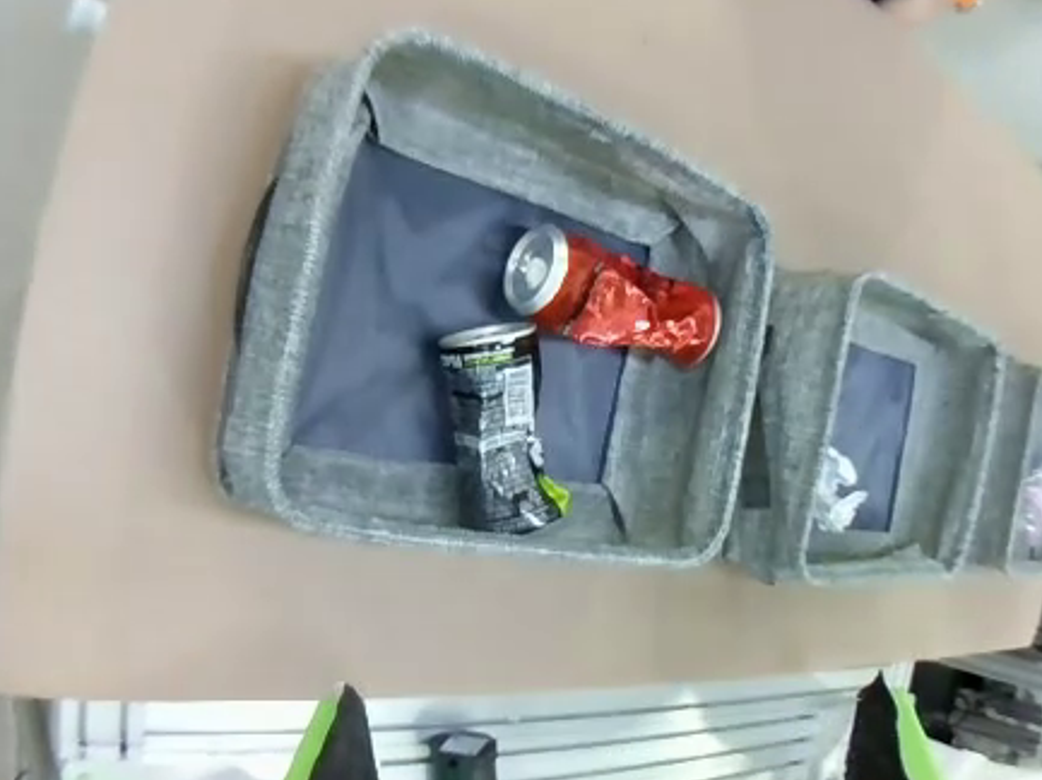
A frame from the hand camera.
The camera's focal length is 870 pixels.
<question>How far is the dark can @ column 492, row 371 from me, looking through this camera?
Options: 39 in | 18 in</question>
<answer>18 in</answer>
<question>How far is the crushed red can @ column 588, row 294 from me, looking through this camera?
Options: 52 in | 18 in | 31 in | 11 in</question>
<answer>18 in</answer>
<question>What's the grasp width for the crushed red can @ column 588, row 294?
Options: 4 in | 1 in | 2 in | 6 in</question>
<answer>2 in</answer>
